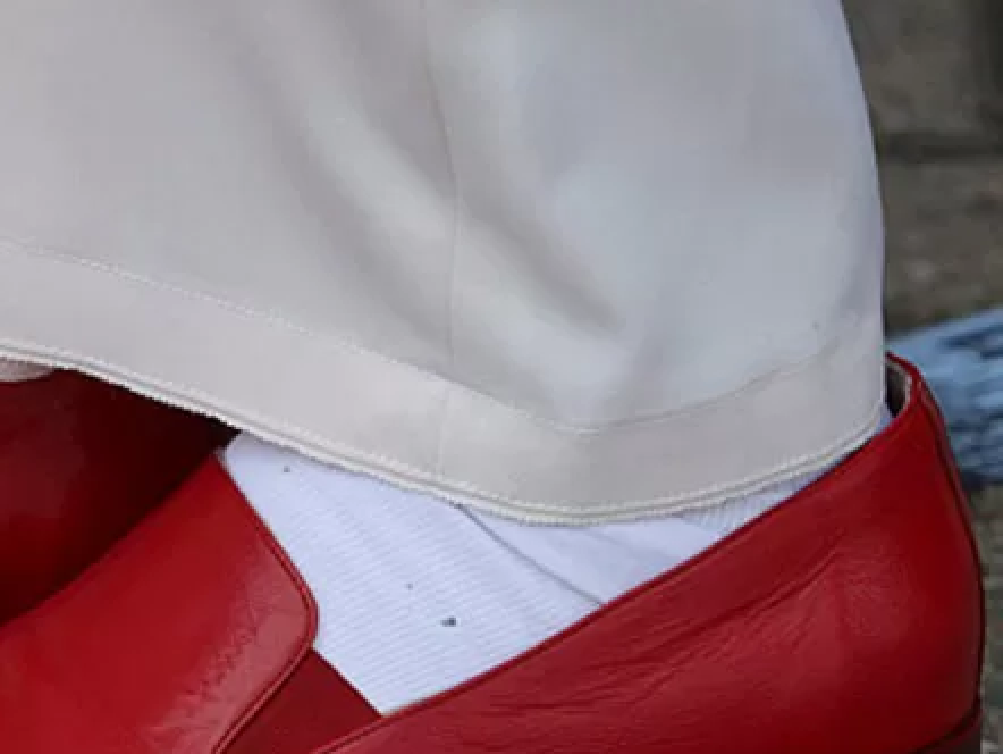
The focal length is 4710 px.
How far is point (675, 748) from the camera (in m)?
0.931
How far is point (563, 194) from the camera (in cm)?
87.3
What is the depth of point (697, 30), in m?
0.874
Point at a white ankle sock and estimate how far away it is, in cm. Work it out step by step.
Position in the image: (452, 568)
Endpoints: (293, 564), (811, 478)
Size in the image = √((811 - 293)² + (564 - 478)²) = 525 px
Real size ≈ 10.2 cm
Depth = focal length × real size / size in the image = 4710 × 10.2 / 525 = 91.5 cm
